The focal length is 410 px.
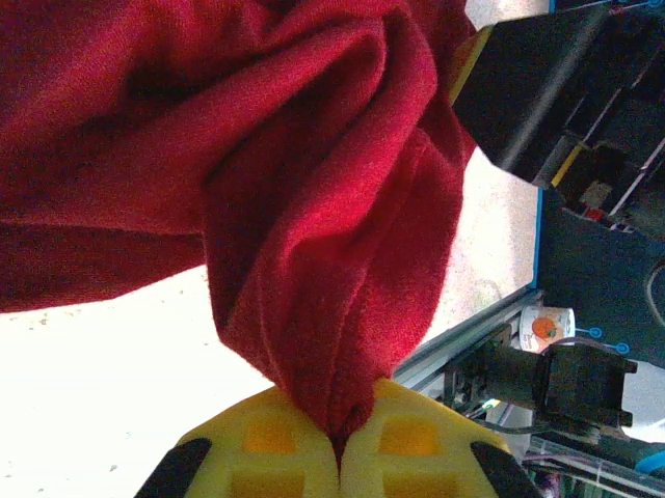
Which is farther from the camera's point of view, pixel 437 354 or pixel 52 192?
pixel 437 354

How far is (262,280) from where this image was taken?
0.248 feet

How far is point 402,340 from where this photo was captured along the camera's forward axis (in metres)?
0.082

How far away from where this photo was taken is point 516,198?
1.823 feet

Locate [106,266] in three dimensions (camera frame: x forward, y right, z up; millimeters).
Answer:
(125, -70, -6)

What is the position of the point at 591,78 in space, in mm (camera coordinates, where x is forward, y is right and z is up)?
(141, 91, 60)

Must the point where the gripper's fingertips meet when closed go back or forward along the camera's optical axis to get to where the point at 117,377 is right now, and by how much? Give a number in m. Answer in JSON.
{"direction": "forward", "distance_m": 0.062}

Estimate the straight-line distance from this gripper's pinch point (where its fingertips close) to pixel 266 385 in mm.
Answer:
133

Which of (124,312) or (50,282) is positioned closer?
(50,282)

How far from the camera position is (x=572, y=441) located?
0.692 metres

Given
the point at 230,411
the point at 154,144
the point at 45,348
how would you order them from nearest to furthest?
the point at 230,411, the point at 154,144, the point at 45,348

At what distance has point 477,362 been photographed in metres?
0.450

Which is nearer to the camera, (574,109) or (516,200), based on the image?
(574,109)

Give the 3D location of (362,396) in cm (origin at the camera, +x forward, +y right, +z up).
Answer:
(7.1, 0.5, -2.6)

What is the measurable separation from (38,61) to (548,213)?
2.485 ft

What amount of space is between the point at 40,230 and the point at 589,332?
2.555ft

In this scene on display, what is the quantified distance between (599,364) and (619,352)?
34.5cm

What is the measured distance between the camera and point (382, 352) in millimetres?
78

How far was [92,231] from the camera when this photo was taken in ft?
0.398

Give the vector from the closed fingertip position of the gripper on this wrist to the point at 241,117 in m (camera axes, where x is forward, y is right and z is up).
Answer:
(0.012, -0.025, 0.068)

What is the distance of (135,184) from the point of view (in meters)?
0.107

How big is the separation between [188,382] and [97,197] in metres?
0.103

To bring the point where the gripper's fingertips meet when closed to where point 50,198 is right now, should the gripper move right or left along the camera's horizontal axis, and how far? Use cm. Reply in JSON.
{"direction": "left", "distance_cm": 7.4}

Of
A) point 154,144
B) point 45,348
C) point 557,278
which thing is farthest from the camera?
point 557,278

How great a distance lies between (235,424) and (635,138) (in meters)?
0.151

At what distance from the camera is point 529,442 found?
28.60 inches
